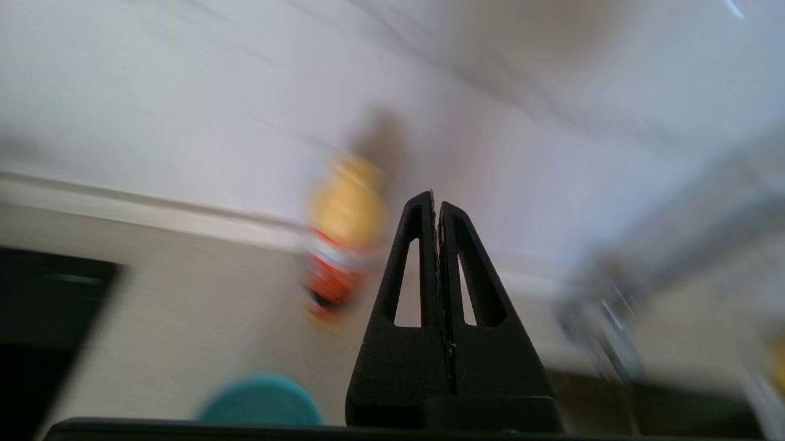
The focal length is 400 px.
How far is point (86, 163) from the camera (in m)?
0.402
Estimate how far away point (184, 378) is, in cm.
38.4
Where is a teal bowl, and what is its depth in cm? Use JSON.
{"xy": [260, 401], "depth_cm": 35.7}
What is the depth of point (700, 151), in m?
0.323
